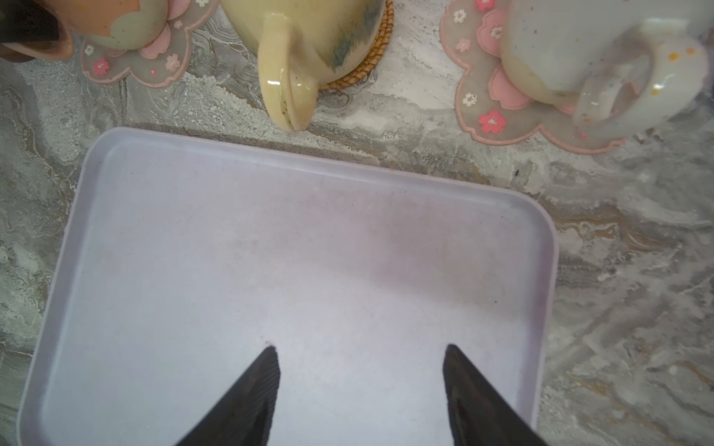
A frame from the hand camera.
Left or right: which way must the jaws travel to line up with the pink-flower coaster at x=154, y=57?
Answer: left
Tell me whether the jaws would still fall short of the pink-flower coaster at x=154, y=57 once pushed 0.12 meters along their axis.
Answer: yep
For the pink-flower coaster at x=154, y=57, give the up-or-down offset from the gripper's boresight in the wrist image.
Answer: up: 0.109 meters
